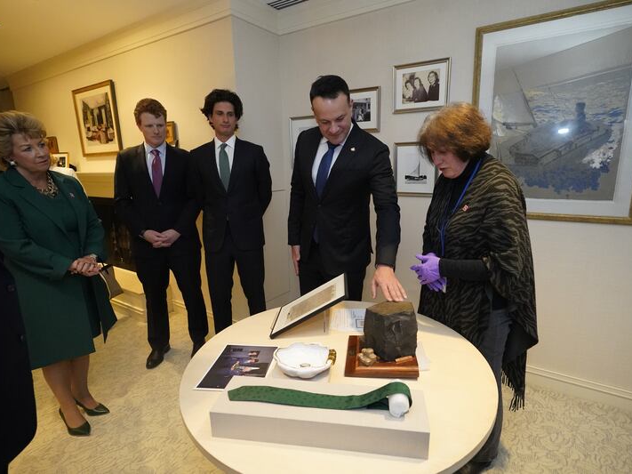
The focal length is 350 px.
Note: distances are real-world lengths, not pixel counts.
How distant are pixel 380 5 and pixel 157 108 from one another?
5.33 ft

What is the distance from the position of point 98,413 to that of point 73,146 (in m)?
3.28

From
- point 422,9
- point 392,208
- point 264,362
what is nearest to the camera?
point 264,362

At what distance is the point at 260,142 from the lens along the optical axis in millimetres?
2819

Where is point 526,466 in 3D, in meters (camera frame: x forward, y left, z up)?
(1.58, -0.99, -1.08)

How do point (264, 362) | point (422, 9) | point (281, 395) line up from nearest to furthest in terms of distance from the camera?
point (281, 395) → point (264, 362) → point (422, 9)

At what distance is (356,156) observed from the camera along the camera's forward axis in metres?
1.70

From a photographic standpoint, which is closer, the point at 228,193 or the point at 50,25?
the point at 228,193

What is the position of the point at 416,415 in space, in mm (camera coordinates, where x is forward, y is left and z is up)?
(767, -227, -401)

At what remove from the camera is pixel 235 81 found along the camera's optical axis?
2.53 m

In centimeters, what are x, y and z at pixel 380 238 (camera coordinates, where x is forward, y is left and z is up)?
(164, -31, -1)

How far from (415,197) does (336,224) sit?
926mm

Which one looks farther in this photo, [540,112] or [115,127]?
[115,127]

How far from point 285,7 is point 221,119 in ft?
3.93

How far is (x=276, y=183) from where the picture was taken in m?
3.00

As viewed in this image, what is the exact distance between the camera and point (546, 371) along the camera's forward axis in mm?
2144

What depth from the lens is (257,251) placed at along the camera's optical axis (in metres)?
2.36

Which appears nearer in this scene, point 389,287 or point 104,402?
point 389,287

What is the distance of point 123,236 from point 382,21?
3.16 m

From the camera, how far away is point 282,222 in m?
3.05

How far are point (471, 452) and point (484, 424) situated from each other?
0.34 ft

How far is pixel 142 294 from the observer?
3304mm

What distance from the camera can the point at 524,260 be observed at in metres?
1.21
